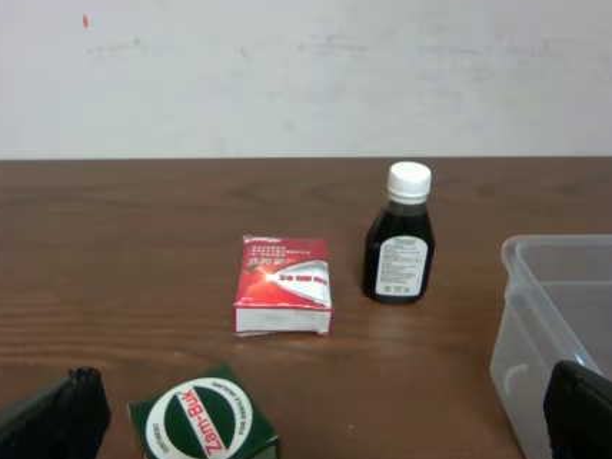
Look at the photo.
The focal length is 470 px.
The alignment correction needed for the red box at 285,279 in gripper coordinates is 0.9 inches to the left and 4.6 inches down.
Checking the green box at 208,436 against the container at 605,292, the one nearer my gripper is the green box.
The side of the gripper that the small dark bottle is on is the right.
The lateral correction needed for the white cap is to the right.
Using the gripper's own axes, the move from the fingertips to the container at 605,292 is 7.1 inches to the right, 3.7 inches down and 6.7 inches forward.
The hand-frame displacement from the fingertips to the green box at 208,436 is 2.2 inches to the left, 5.2 inches down and 3.8 inches forward.
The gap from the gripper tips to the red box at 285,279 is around 9.8 inches.
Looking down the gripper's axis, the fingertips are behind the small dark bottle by 9.1 inches.
